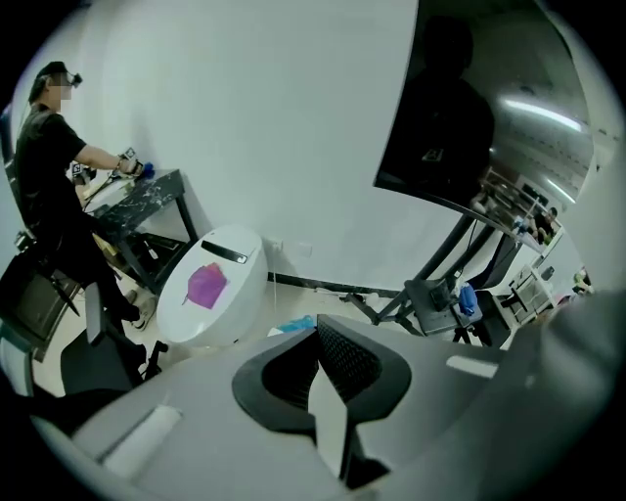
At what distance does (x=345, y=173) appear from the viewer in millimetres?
612

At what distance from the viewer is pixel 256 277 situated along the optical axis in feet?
2.32

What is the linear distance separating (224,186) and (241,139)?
0.26 m

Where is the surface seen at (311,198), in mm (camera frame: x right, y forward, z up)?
(-19, 698, 228)

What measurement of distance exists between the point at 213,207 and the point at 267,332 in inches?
33.12

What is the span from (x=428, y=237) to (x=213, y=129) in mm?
1284

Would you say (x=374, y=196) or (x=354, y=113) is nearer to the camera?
(x=354, y=113)

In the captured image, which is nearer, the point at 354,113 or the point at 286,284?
the point at 354,113

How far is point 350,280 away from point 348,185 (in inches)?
27.37

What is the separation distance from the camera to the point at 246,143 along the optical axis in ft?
1.76

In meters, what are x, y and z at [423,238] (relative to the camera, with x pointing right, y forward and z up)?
(0.657, 0.788, 0.041)

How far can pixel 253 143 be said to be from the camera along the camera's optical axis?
538 millimetres

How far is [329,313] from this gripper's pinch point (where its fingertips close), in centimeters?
102.6

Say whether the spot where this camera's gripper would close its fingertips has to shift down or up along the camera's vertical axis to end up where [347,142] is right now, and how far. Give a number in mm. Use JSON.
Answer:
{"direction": "up", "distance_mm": 472}

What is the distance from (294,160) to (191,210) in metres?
0.74

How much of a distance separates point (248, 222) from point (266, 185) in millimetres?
261

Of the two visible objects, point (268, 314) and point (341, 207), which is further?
point (268, 314)

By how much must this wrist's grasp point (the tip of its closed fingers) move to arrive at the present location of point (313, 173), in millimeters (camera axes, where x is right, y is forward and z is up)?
(-17, 511, 372)

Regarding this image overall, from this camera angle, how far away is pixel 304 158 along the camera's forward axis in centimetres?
57.8

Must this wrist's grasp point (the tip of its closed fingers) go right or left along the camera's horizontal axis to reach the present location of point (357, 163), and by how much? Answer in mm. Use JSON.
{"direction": "right", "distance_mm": 173}

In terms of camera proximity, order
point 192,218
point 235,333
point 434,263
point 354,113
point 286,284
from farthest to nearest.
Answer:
point 286,284 → point 192,218 → point 235,333 → point 434,263 → point 354,113

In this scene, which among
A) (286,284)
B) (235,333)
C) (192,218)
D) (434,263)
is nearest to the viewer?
(434,263)

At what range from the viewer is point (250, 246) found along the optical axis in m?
0.71

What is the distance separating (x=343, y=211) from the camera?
0.73 metres

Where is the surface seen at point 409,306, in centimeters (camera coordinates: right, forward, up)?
(65.1, 88.3, -42.9)

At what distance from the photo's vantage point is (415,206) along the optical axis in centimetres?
67.4

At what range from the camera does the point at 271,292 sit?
1.07 m
